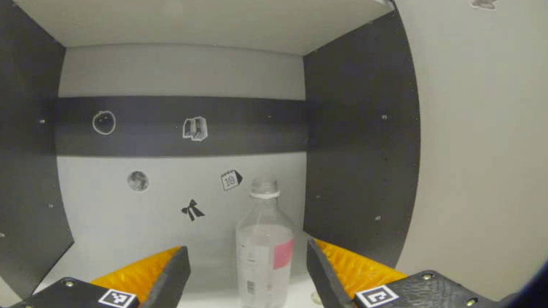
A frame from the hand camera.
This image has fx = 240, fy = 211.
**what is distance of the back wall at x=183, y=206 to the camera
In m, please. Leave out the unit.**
0.394

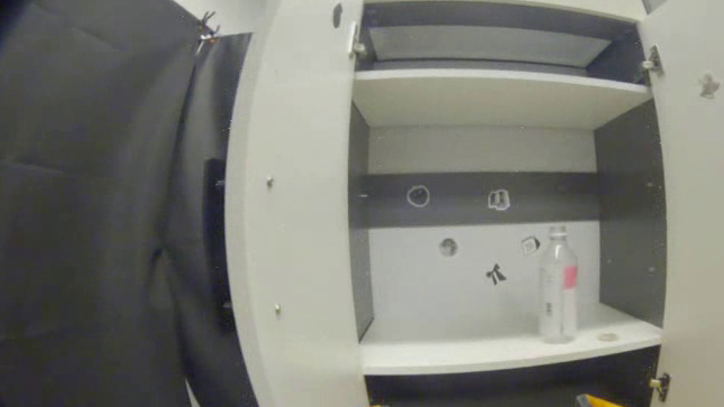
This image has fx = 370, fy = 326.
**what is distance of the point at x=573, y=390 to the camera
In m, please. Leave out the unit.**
0.558

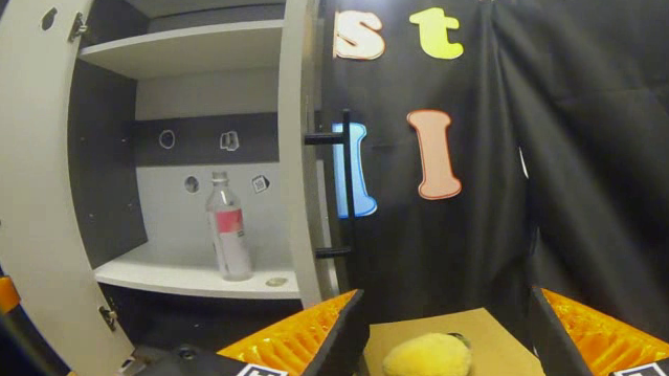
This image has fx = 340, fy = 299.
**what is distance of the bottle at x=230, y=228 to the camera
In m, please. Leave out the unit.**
0.586

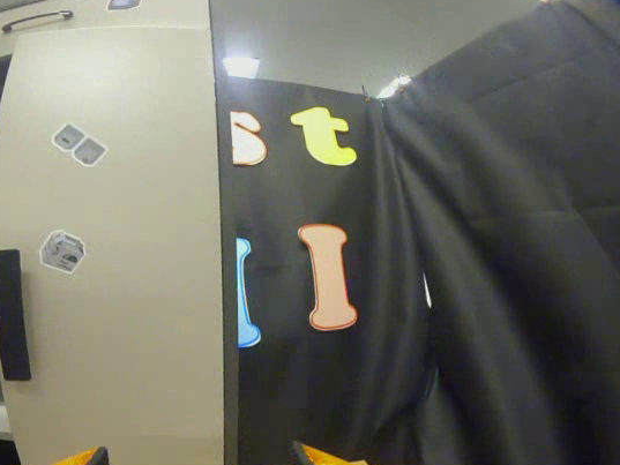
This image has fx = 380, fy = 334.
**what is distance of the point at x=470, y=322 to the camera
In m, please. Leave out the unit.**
0.878

